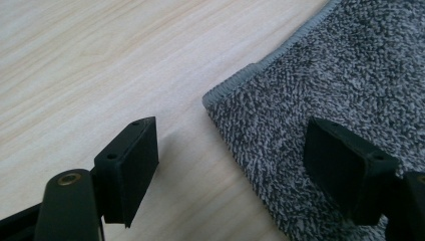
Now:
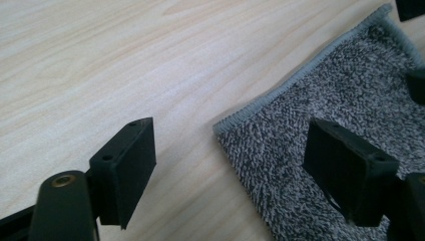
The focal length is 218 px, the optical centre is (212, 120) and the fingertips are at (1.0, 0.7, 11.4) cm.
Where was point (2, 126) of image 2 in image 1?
[55, 102]
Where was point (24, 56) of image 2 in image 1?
[69, 35]
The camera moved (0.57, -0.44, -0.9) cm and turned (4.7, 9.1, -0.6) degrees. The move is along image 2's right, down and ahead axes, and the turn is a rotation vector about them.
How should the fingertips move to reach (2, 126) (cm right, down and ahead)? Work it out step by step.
Match in image 1: (55, 102)
Lens distortion: small
With the camera's turn undone = (55, 102) rotated by (-4.7, -9.1, 0.6) degrees = (-4, 117)
Shift in y = 117 - 126 = -9 px, too small to triangulate
Depth ≈ 11.3 cm
Right of the camera = (x - centre x) · depth / focal length = (2 - 212) · 11.3 / 218 = -10.9 cm
Down from the camera = (y - centre y) · depth / focal length = (126 - 120) · 11.3 / 218 = 0.3 cm
From the fingertips = (right, down, depth) - fingertips = (-10.9, 0.3, 11.3) - (1.0, 0.7, 11.4) = (-11.9, -0.4, -0.1) cm
Is that point where the fingertips would close? no
